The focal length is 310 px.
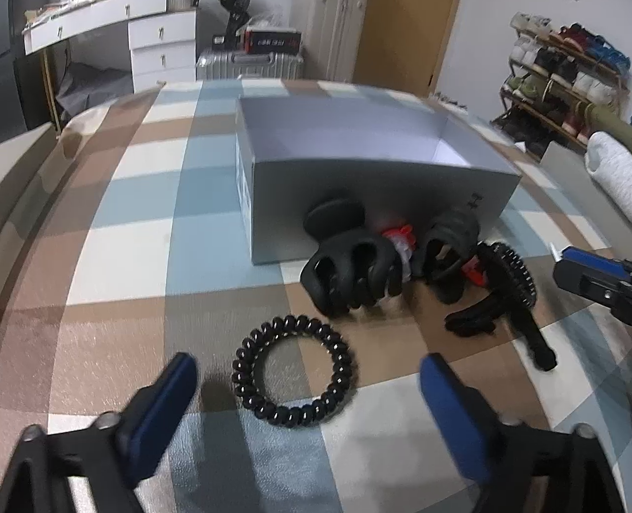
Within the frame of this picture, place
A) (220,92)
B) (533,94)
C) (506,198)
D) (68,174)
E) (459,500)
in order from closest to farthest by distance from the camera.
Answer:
(459,500)
(506,198)
(68,174)
(220,92)
(533,94)

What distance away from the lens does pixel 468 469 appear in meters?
0.058

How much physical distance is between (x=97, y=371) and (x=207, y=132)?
0.247 m

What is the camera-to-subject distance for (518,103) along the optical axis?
1175mm

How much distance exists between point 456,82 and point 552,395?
2.369 m

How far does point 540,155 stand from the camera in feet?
3.810

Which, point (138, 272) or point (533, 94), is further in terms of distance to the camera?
point (533, 94)

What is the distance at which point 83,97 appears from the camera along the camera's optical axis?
3.603 feet

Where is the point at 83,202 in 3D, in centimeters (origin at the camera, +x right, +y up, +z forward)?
(-18.0, 4.5, 18.4)

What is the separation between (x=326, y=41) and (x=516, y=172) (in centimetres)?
149.4

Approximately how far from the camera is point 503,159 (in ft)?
0.615

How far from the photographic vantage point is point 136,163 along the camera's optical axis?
227 millimetres

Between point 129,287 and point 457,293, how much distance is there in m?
0.187

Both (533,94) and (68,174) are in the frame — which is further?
(533,94)

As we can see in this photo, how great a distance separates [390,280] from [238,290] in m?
0.076

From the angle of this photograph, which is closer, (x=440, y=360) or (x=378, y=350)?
(x=440, y=360)

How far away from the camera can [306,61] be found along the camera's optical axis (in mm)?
1315

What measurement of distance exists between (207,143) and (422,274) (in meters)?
0.221

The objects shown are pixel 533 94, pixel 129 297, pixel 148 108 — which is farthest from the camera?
pixel 533 94

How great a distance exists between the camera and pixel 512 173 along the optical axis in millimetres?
172

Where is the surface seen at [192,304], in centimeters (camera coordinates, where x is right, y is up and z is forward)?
(-6.2, -2.3, 14.3)

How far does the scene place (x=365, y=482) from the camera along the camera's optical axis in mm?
96

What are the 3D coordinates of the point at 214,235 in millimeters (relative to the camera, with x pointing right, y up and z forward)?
(-61, 13, 178)
